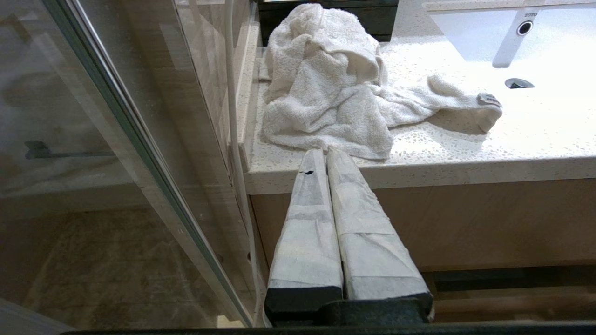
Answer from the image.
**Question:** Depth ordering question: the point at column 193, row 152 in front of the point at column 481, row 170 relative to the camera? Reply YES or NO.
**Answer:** YES

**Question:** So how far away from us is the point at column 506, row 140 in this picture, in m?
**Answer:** roughly 0.340 m

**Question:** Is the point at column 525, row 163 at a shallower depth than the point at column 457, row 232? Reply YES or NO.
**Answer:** YES

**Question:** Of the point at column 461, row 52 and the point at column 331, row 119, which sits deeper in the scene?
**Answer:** the point at column 461, row 52

